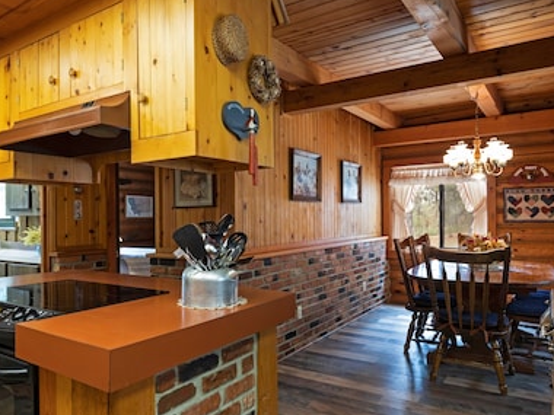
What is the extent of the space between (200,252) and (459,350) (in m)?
2.61

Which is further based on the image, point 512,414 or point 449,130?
point 449,130

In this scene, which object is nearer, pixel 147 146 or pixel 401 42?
pixel 147 146

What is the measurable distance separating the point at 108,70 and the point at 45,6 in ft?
1.59

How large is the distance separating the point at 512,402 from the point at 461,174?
326cm

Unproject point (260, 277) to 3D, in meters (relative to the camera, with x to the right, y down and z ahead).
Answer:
(-0.14, 0.57, 3.38)

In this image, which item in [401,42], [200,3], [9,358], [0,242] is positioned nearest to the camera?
[9,358]

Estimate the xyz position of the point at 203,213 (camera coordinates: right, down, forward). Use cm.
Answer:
(-59, 5, 329)

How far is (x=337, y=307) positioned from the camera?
461 centimetres

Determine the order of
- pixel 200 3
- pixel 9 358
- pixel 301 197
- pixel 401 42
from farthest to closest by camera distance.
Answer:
pixel 301 197 → pixel 401 42 → pixel 200 3 → pixel 9 358

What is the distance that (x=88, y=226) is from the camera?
381cm

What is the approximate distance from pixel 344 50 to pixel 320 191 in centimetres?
155

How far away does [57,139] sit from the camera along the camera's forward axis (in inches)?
82.7

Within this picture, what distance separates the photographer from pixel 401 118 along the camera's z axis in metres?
5.89

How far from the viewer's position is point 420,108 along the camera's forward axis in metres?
5.50

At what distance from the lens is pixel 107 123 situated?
160 centimetres

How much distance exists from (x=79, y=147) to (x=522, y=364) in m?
3.53

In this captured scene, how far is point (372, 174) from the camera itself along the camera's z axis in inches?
235

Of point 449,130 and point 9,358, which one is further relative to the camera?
point 449,130

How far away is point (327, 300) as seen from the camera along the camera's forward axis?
440cm

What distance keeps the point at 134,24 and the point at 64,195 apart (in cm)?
238

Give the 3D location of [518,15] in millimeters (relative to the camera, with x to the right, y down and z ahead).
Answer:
(1594, -1276, 2961)

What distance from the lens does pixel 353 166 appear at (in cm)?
536
